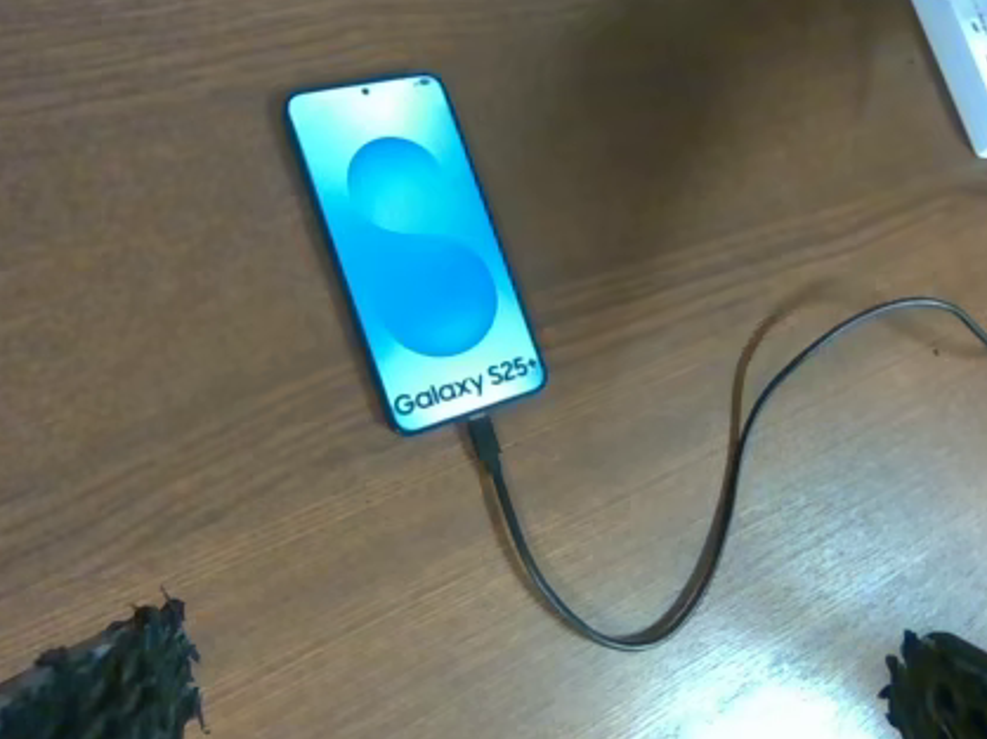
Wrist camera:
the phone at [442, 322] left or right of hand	Left
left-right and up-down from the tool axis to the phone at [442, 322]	5.0 cm left / 4.9 cm down
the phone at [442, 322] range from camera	34.3 cm
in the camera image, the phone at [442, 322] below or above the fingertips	Above
